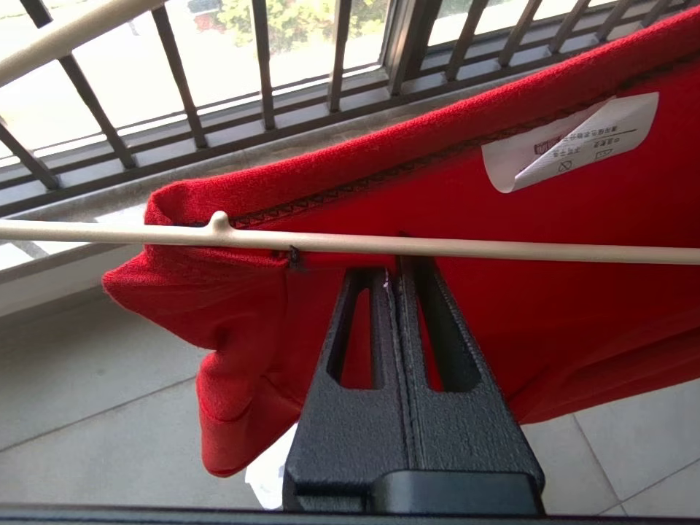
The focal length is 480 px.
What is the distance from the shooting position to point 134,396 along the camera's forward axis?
104.3 cm

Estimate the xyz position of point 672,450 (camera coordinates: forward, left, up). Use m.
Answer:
(1.163, -0.799, -0.466)

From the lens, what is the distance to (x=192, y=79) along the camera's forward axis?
0.782m

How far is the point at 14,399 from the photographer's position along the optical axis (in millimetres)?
1018

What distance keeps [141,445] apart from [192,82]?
2.489 ft

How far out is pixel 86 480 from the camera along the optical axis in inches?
38.71

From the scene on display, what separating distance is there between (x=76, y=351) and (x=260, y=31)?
81.8 centimetres

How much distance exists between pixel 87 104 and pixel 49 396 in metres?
0.681

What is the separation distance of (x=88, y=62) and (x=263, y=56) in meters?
0.252

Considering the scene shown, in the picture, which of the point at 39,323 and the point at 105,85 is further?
the point at 39,323

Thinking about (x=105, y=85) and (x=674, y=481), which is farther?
(x=674, y=481)

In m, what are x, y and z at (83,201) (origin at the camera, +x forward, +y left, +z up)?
(0.876, 0.500, 0.114)

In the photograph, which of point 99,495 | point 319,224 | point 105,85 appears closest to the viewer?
point 319,224

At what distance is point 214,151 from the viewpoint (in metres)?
0.889

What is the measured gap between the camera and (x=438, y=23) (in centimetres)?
88.2

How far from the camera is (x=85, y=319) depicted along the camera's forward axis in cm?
108.4

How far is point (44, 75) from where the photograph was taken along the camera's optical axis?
2.219 feet

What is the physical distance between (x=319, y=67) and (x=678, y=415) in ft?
3.967

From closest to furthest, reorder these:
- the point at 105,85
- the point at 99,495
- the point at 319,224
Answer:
1. the point at 319,224
2. the point at 105,85
3. the point at 99,495

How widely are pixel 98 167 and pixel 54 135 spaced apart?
0.281 feet

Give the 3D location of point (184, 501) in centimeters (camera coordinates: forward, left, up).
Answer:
(98.3, 35.0, -50.4)

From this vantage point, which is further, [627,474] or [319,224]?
[627,474]

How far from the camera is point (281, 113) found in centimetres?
91.3
